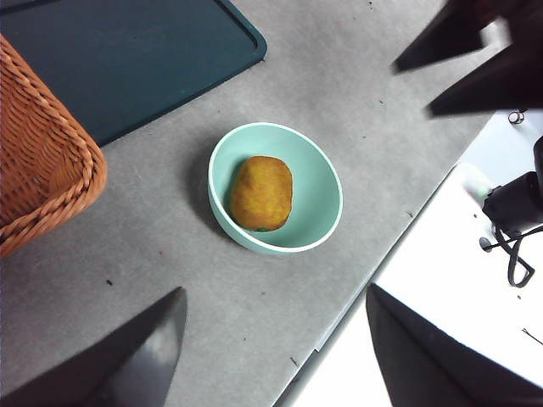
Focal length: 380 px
the yellow-brown fruit how wide
=> ~0.052 metres
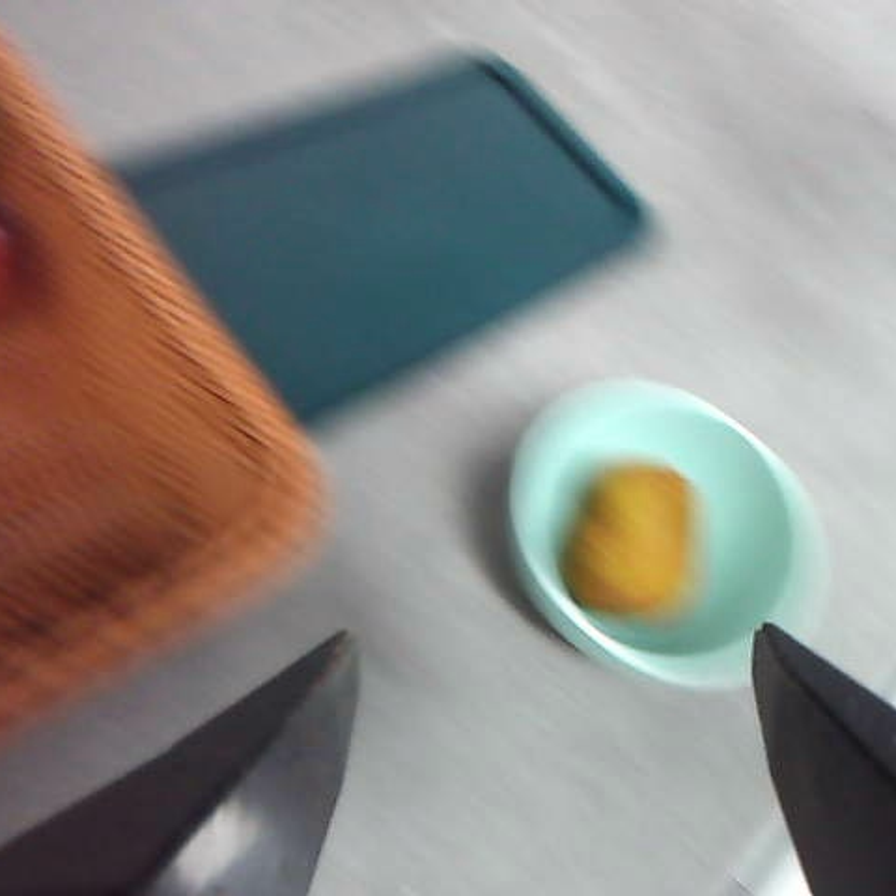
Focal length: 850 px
the bowl how wide
=> ~0.155 metres
